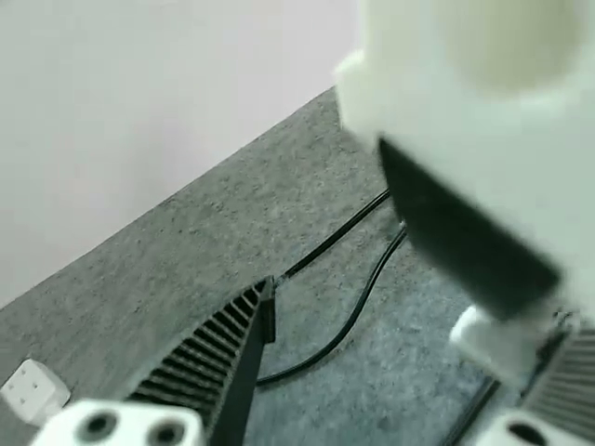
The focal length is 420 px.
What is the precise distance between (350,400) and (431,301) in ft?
0.216

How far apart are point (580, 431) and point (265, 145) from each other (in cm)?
34.9

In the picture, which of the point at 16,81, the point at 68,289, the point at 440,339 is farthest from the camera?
the point at 68,289

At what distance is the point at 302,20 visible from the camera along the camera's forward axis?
14.42 inches

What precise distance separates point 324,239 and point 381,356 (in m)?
0.092

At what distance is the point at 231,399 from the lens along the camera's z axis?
9.0 cm

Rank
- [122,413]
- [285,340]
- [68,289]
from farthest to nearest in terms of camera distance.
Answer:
[68,289]
[285,340]
[122,413]

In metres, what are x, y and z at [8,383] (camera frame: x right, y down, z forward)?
(-0.228, 0.126, 0.331)

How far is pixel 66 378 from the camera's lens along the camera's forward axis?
307 mm

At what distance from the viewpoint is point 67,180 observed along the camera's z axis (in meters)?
0.383

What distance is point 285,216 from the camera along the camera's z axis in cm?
31.6

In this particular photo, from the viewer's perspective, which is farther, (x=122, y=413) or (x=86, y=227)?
(x=86, y=227)

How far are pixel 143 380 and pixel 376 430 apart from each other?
0.143 m

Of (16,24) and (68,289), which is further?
(68,289)

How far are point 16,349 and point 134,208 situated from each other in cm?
15.7

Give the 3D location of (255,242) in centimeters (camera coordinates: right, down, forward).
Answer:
(-3.1, 1.4, 31.2)

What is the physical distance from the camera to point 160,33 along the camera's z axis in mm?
337

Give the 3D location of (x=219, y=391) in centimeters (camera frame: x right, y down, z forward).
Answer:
(-1.6, 3.5, 8.7)

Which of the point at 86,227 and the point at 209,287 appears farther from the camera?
the point at 86,227

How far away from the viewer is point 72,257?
16.68 inches

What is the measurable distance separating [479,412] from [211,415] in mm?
144

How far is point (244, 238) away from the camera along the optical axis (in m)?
0.320

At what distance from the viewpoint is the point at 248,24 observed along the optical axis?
353mm
